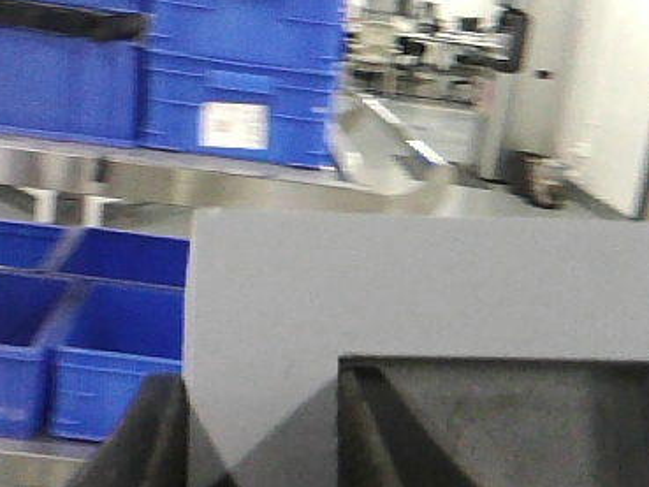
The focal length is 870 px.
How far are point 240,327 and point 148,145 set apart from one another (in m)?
1.279

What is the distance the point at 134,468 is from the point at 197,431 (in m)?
0.023

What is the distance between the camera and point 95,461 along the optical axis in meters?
0.088

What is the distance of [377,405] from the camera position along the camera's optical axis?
109 mm

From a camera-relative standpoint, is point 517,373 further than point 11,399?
No

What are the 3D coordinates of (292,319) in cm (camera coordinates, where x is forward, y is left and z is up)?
(11.7, 0.4, -1.0)

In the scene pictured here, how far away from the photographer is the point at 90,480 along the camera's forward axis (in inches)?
3.45

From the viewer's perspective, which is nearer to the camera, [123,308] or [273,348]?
[273,348]

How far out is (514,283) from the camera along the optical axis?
0.128 m

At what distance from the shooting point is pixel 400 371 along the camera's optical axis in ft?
0.442

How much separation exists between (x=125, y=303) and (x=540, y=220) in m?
1.592

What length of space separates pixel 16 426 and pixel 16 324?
1.050ft

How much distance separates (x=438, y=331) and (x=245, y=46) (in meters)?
1.247

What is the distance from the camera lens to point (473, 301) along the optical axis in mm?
126

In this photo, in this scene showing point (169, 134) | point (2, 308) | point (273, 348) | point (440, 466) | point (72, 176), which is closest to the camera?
point (440, 466)

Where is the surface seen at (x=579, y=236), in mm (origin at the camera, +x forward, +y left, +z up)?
(132, -38, 1)

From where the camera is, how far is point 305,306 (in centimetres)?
11.8

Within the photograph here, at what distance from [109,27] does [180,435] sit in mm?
1234

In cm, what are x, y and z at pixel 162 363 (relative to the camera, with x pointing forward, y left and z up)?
(137.0, 25.6, -19.0)

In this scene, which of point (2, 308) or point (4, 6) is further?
point (2, 308)

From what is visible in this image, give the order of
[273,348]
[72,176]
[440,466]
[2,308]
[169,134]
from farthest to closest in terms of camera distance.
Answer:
[2,308]
[169,134]
[72,176]
[273,348]
[440,466]

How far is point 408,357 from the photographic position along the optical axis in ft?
0.404

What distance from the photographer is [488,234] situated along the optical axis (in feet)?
0.421
